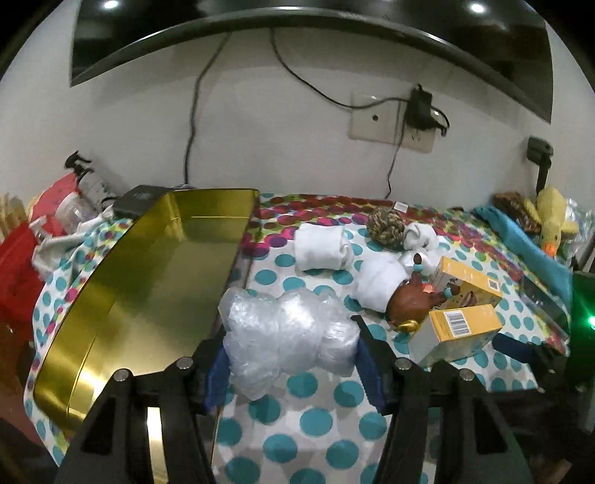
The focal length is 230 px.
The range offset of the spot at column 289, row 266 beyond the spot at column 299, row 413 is 126 millimeters.
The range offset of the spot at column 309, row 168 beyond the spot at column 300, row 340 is 300 millimeters.
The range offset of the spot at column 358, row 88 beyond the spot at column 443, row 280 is 97 millimeters.
